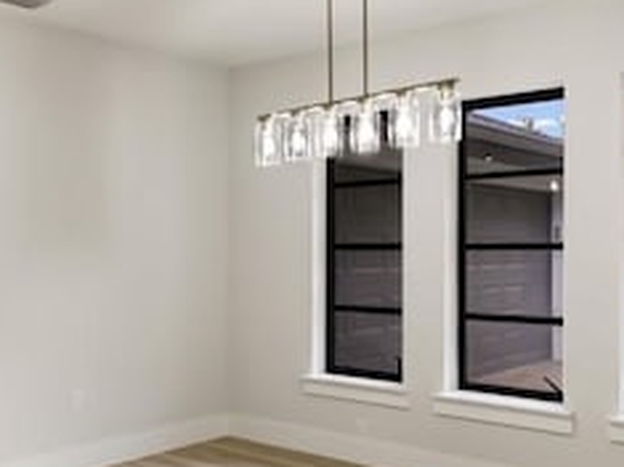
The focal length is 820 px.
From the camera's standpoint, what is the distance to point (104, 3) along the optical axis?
14.5ft

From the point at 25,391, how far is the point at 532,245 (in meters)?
2.99

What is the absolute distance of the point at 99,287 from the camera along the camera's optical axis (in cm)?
508

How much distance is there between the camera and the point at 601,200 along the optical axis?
13.5 ft

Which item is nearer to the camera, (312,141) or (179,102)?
(312,141)

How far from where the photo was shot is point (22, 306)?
466 cm

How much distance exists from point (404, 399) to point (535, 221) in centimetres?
131

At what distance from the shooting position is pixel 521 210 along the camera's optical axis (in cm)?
467

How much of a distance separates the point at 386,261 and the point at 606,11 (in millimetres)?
2013

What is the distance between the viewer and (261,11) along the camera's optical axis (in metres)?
4.52

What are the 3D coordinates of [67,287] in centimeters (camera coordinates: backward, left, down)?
(-490, 147, 33)

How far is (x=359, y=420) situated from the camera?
16.8ft

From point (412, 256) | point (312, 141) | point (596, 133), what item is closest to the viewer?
point (312, 141)

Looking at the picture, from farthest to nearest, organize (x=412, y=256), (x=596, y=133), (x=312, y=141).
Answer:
(x=412, y=256) → (x=596, y=133) → (x=312, y=141)

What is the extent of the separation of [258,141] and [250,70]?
89.9 inches

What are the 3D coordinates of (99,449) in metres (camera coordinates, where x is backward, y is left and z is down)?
(-5.00, 1.31, 1.34)

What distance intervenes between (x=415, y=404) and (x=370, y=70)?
2045mm

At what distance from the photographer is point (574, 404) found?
416 centimetres

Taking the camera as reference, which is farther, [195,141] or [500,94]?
[195,141]

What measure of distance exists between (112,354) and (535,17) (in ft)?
10.5

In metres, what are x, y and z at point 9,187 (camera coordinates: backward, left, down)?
(-4.61, 1.70, -0.26)

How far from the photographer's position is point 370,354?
538cm
